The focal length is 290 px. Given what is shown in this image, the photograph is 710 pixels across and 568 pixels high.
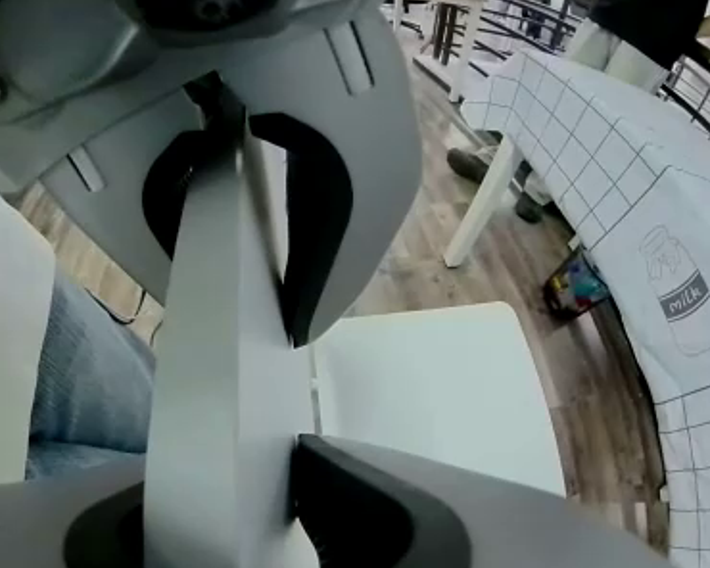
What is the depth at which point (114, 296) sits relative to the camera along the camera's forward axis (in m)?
0.874

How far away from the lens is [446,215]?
127.3cm

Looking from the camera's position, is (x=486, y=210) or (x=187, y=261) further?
(x=486, y=210)

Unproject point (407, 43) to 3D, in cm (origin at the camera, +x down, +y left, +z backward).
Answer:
(-247.4, -69.1, -261.8)

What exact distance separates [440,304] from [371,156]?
1.008 meters

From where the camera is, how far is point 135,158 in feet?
0.210

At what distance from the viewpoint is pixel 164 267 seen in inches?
3.47

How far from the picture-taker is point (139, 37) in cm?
3.8

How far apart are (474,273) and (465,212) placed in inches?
12.82

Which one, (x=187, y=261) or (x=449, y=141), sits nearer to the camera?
(x=187, y=261)

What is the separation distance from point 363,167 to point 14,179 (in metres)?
0.111

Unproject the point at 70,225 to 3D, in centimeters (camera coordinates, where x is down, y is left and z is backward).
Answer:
(-33.2, 145.2, -102.2)

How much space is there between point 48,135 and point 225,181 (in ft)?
0.182

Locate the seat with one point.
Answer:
(432, 386)

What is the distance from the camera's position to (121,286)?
900 mm

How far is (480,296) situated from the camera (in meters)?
1.082

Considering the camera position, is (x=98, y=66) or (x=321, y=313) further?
(x=321, y=313)

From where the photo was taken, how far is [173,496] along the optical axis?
3.1 centimetres
